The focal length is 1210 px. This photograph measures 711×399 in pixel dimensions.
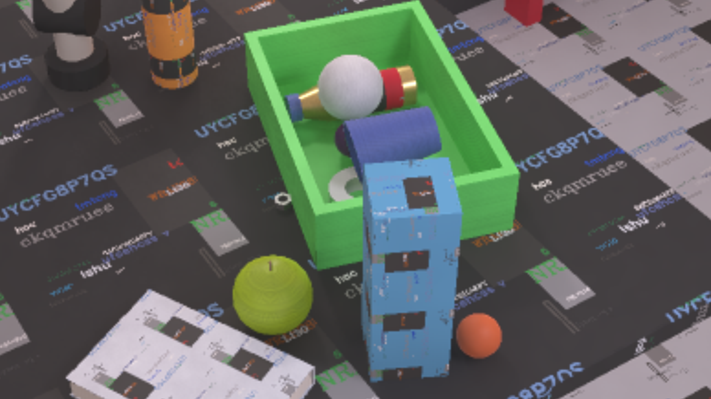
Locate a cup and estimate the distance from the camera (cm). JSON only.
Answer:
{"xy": [393, 138], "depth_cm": 119.6}

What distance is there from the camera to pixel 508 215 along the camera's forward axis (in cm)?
120.5

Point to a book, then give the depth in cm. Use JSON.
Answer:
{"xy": [193, 385], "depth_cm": 104.5}

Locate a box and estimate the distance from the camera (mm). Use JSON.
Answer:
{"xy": [409, 266], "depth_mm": 981}

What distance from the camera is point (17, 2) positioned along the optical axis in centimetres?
151.9

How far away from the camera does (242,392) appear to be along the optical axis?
3.410 feet

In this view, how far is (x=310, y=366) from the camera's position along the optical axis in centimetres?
106.1

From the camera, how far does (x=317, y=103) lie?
1309 mm

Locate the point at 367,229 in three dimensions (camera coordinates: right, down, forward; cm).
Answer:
(0.9, 2.5, 99.5)

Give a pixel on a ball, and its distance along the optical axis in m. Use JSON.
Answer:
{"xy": [350, 86], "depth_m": 1.241}

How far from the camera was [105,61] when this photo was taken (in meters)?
1.384

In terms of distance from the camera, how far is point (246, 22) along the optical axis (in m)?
1.480

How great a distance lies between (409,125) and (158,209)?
0.272m

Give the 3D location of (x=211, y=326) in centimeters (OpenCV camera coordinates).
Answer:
(-13.1, 11.6, 109.4)

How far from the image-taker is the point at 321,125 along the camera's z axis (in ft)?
4.377

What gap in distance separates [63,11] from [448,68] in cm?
42.3

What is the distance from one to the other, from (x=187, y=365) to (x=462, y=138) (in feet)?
1.308
